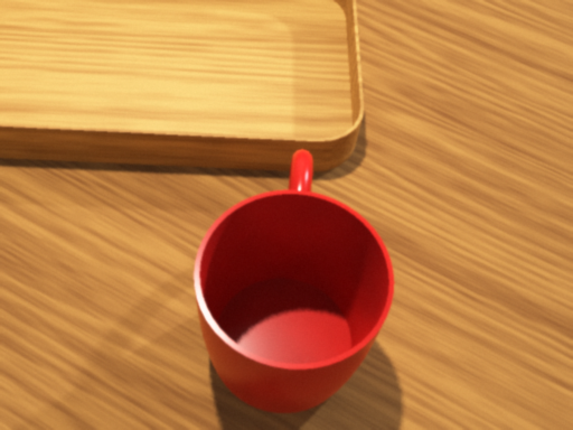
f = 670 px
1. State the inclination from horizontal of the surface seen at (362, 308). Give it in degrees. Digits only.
85
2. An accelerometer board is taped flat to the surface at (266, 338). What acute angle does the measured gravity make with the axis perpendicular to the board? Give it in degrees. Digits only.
0
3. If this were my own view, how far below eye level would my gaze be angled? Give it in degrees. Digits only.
57
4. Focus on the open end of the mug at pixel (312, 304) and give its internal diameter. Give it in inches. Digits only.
3.0
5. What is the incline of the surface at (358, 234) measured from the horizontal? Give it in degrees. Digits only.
90
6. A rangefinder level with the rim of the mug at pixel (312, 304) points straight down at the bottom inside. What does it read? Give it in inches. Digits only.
2.8
